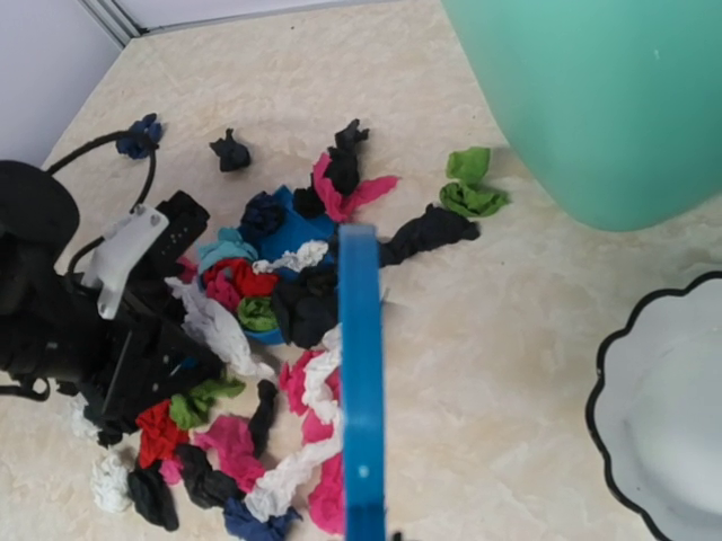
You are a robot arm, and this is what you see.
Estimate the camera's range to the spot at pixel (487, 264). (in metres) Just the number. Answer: 0.376
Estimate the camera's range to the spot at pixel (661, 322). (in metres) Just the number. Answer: 0.279
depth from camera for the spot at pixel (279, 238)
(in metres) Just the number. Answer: 0.460
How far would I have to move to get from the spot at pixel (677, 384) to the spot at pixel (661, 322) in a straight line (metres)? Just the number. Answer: 0.037
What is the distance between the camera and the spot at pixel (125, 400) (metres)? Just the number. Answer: 0.333
